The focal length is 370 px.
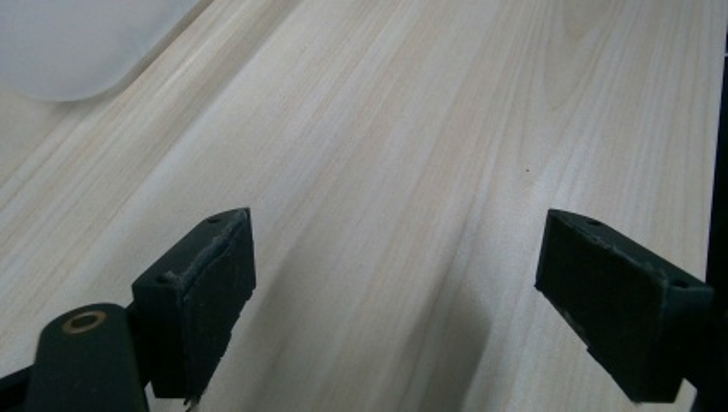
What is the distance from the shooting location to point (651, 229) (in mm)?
137

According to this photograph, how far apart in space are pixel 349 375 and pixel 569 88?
0.473 ft

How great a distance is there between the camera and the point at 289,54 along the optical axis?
0.15 meters

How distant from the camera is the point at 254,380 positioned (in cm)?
10.7

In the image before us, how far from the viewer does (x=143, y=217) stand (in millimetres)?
121

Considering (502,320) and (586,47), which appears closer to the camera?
(502,320)

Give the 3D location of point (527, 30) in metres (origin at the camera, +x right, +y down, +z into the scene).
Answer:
(0.075, -0.081, 0.169)

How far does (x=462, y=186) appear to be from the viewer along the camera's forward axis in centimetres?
13.6

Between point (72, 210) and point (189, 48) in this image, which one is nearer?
point (72, 210)

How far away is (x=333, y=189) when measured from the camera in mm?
131

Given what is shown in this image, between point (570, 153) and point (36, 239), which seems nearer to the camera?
point (36, 239)

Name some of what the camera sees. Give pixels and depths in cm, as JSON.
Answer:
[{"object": "bin", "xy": [78, 43], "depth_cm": 14.1}]

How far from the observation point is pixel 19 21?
14.3cm

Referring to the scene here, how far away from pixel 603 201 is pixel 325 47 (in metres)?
0.12

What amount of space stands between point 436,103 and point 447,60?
0.02 metres

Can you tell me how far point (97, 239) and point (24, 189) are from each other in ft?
0.10

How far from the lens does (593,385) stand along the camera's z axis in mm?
115

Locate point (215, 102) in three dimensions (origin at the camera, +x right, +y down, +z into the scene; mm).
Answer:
(-56, -39, 139)
